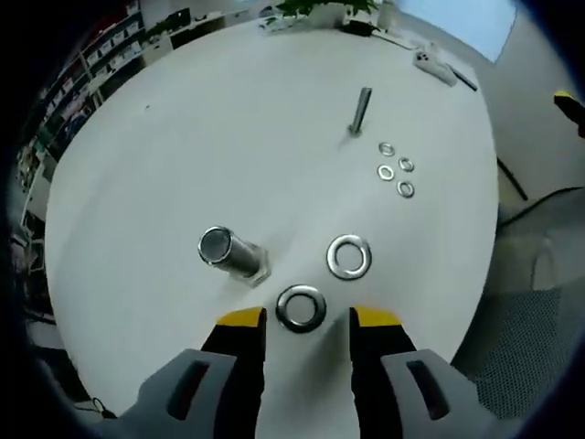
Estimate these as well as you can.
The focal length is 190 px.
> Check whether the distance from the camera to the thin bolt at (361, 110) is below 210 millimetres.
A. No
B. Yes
B.
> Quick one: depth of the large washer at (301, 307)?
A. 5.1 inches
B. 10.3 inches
A.
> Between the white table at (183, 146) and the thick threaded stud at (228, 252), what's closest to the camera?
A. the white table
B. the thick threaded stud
B.
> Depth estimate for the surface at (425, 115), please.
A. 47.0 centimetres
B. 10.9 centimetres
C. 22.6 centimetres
C.
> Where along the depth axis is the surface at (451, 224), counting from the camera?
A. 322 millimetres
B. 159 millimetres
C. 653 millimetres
B.
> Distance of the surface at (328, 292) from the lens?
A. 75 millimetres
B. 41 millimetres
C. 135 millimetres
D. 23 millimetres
C.
